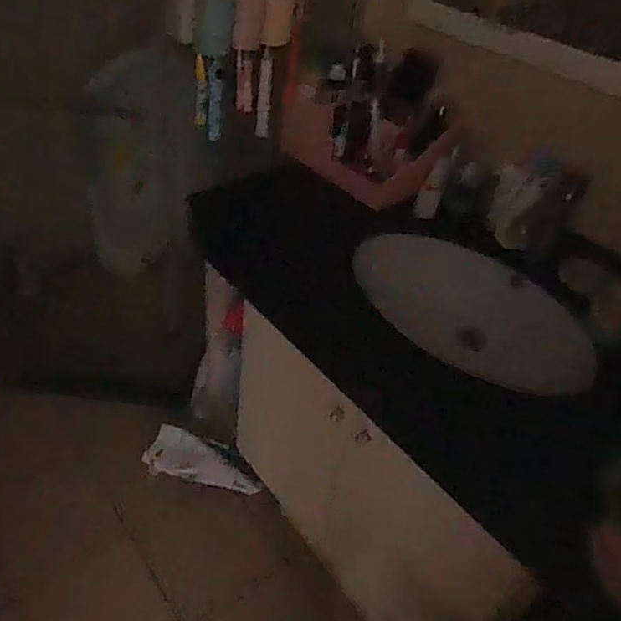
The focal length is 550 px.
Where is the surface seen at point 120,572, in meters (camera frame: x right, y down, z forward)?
(-0.455, 0.630, 1.289)

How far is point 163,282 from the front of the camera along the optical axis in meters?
1.52

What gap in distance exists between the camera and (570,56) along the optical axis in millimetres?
1098

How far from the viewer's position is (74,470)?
1.34 m

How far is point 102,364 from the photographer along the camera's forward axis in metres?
1.44

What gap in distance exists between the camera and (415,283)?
47.77 inches

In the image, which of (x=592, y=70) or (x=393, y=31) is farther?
(x=393, y=31)

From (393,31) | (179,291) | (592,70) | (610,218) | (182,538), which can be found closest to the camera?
(610,218)

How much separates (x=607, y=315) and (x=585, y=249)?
4.91 inches

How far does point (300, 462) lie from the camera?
4.358ft

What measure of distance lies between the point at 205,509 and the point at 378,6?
1.26m

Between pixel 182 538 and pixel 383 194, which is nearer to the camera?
pixel 383 194

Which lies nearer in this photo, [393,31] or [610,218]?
[610,218]

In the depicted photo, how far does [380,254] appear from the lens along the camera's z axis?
1.24 m

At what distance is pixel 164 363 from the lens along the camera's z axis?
4.911ft

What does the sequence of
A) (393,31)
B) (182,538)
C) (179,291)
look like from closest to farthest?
(393,31) < (182,538) < (179,291)

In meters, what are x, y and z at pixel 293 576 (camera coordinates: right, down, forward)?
(-0.042, 0.633, 1.314)

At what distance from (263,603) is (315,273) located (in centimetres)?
77.5

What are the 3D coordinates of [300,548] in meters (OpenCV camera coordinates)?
(-0.025, 0.579, 1.342)

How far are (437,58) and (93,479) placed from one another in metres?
1.27

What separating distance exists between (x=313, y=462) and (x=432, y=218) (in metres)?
0.62

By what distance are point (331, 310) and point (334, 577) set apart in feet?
2.02

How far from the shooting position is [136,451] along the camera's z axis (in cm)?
141.2
